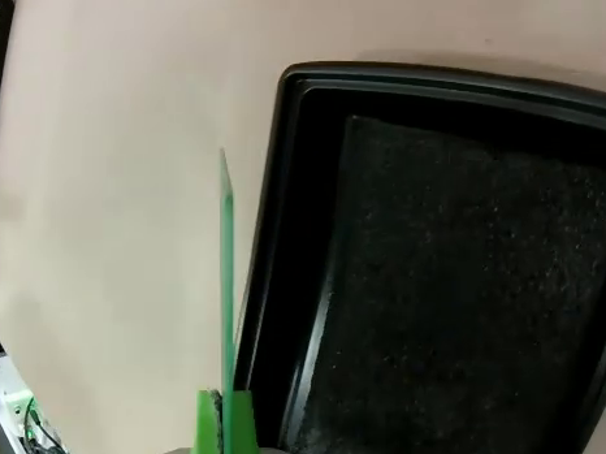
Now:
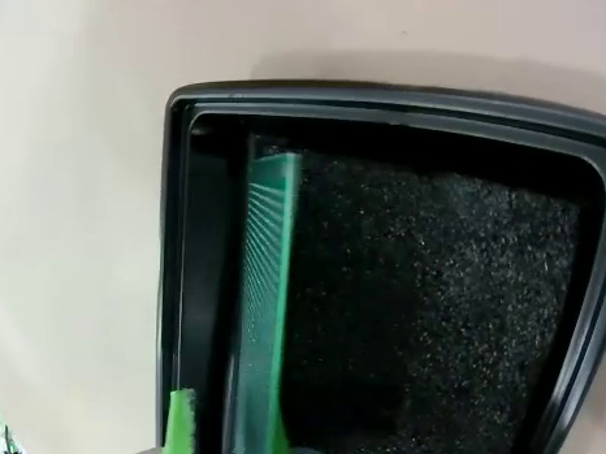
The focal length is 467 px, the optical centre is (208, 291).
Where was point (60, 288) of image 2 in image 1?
[123, 261]
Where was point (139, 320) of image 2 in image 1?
[209, 289]
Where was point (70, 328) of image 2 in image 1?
[129, 300]
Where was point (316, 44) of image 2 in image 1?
[407, 47]
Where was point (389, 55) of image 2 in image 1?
[470, 60]
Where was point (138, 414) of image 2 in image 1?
[194, 383]
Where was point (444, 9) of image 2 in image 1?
[516, 27]
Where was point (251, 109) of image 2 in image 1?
[358, 90]
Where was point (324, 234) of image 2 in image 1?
[408, 204]
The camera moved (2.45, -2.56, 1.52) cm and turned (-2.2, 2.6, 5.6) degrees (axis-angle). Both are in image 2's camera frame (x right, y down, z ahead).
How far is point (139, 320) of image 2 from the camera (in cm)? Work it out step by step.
Same point in image 1: (209, 289)
Lens distortion: small
With the camera's turn undone = (209, 289) rotated by (2.2, -2.6, -5.6) degrees = (187, 272)
Disparity in x = 187 - 139 = 48 px
Pixels from centre = 187 - 208 = -21 px
Depth = (focal length * move right - pixels from centre * move ahead) / disparity = (467 * 2.45 - (-21) * 1.52) / 48 = (1144.15 - (-31.92)) / 48 = 1176.07 / 48 = 24.5 cm
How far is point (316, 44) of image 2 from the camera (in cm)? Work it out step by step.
Same point in image 1: (407, 47)
Lens distortion: too large to triangulate
Depth ≈ 13.4 cm
